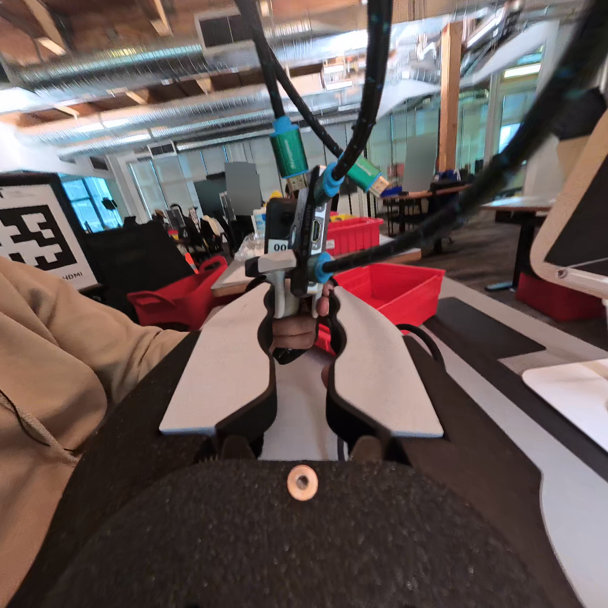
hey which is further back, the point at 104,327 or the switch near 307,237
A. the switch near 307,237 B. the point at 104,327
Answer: B
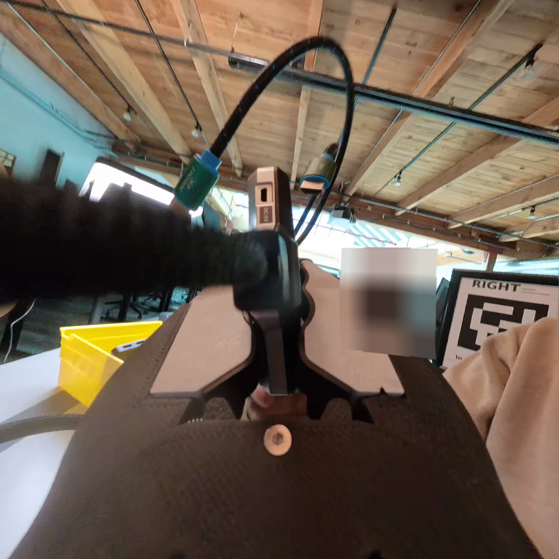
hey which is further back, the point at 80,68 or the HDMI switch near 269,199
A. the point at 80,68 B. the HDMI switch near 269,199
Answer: A
